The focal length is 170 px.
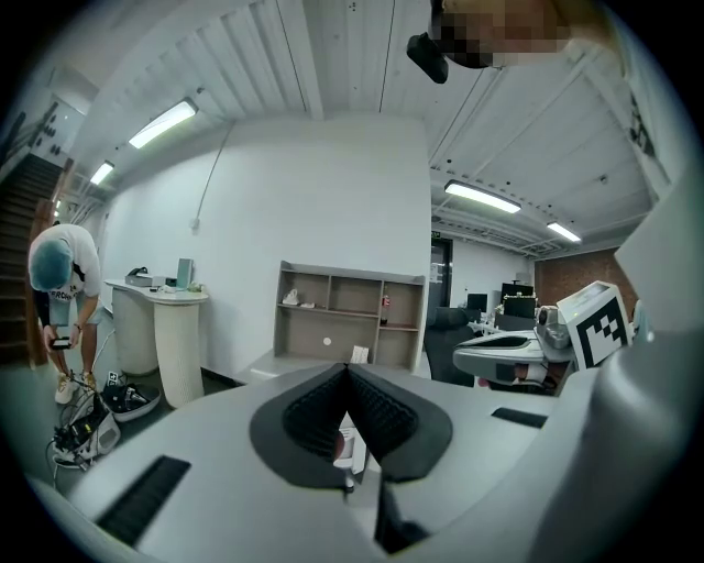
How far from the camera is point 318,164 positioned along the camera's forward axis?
1.13 metres

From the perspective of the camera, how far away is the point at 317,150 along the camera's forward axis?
113.7 cm

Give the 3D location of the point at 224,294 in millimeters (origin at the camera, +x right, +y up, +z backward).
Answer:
(-955, -98, -1100)

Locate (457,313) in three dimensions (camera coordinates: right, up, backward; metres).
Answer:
(0.868, -0.264, -1.194)

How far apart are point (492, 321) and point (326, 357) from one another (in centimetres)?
301.2

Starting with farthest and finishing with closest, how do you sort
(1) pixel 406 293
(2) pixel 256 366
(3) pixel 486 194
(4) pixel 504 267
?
(4) pixel 504 267, (3) pixel 486 194, (1) pixel 406 293, (2) pixel 256 366

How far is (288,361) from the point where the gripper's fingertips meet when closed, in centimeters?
99.5

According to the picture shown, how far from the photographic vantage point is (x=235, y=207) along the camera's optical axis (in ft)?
3.70

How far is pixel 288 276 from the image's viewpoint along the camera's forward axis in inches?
41.56

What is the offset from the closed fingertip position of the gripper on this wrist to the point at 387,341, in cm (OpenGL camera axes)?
(24.7, -34.9, -94.9)

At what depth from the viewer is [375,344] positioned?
3.073ft

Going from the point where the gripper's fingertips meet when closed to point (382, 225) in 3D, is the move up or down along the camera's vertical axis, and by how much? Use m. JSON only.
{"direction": "up", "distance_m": 0.439}

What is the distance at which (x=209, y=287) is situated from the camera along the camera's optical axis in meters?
1.10

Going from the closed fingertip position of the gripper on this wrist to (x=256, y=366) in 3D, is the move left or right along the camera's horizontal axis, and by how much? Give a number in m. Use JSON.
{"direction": "left", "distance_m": 0.514}

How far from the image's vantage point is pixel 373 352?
37.76 inches

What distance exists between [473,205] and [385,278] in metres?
2.94

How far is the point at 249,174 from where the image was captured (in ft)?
3.74

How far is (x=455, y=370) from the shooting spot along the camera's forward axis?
3.450ft

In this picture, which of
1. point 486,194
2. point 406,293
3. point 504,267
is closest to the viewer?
point 406,293

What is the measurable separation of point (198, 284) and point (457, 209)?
12.132ft

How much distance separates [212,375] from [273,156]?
1.94 meters

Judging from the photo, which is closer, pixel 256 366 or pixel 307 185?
pixel 256 366

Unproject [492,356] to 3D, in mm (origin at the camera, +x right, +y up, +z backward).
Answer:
(141, -75, -126)

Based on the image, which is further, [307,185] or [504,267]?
[504,267]

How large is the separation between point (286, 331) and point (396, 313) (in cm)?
74.9

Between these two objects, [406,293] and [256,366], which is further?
[406,293]

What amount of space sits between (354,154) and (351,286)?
1.05m
